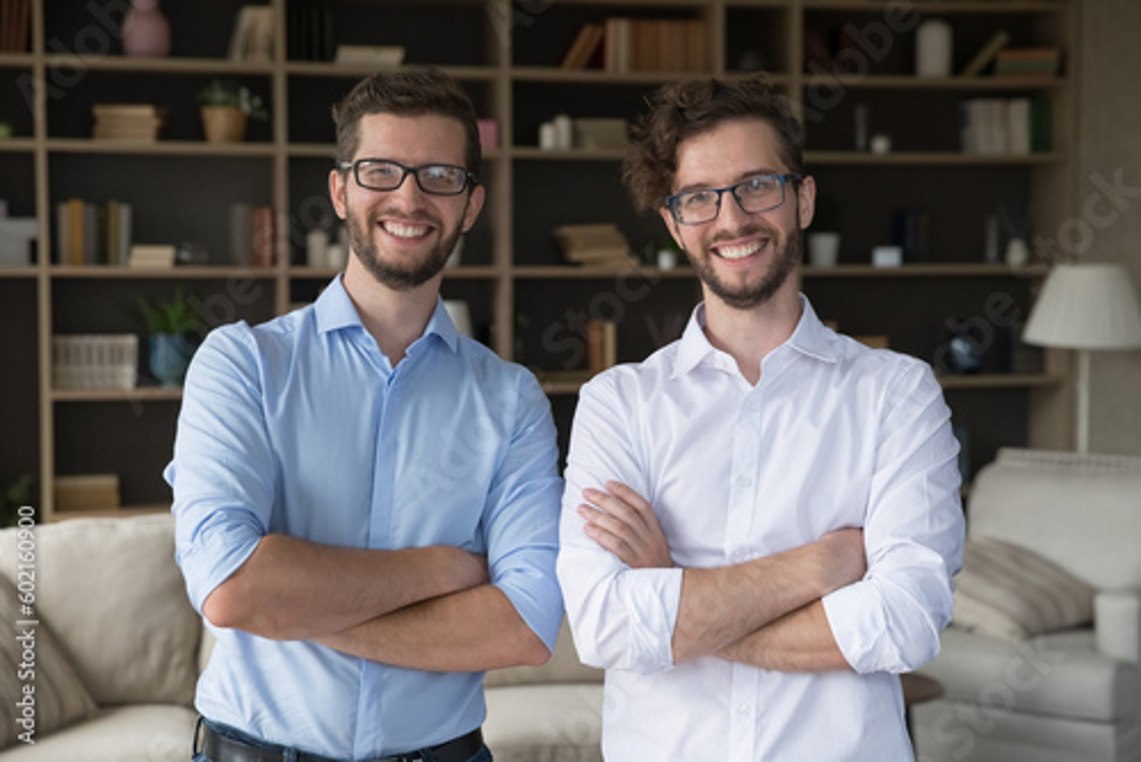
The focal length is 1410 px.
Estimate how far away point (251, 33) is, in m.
5.363
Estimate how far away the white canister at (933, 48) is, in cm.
595.3
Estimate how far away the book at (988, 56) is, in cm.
600.4
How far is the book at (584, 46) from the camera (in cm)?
563.7
